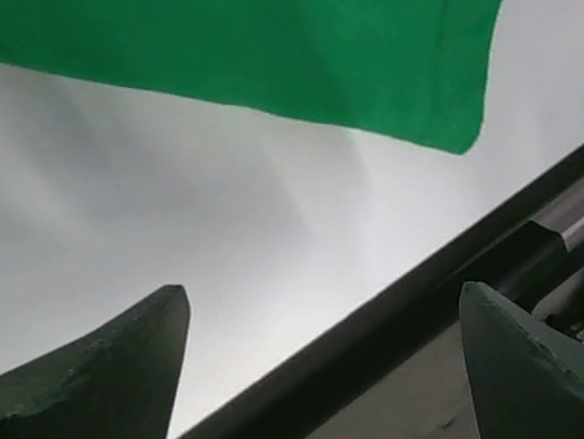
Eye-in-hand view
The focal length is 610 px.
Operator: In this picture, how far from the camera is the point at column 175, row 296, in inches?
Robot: About 5.5 inches from the camera.
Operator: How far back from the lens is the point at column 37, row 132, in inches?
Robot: About 6.4 inches.
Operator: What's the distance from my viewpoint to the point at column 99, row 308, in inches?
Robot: Around 7.4 inches.
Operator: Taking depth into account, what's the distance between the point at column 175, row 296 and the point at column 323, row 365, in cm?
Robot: Best guess: 12.2 centimetres.
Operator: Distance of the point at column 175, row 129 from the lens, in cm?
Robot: It's about 17.6 centimetres away.
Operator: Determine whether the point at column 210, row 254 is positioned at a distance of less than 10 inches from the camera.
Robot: Yes.
